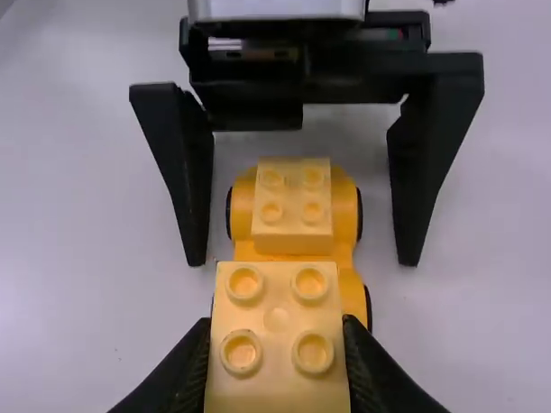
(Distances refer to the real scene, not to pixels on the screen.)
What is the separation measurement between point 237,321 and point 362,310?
5.5 cm

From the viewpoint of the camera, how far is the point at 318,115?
223 mm

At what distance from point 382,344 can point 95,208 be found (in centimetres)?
16.3

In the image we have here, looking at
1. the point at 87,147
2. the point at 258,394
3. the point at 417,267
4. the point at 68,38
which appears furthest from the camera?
the point at 68,38

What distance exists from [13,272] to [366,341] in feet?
0.601

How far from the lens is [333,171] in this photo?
0.530 feet

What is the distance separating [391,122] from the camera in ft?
0.709

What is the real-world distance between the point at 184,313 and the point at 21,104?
0.202 m

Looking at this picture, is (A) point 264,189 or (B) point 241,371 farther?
(A) point 264,189

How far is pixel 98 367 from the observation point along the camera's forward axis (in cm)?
15.1

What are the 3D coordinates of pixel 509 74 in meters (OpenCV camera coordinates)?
(0.155, -0.088, 0.232)

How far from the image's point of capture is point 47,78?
0.260 meters

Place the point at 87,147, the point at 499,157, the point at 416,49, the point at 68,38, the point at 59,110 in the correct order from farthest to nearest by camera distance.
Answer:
the point at 68,38 > the point at 59,110 > the point at 87,147 > the point at 499,157 > the point at 416,49

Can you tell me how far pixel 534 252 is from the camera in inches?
6.57

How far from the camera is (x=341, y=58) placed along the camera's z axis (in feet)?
0.441

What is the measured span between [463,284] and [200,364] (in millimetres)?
133

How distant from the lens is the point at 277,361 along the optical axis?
86mm

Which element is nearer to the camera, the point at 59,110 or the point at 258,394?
the point at 258,394

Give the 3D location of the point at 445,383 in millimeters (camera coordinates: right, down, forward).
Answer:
(68, 71, 140)

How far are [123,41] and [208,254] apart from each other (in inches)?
8.13

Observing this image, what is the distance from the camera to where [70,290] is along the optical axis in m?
0.171

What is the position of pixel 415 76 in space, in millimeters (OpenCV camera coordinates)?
(54, -50, 135)

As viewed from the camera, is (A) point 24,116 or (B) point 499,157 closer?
(B) point 499,157
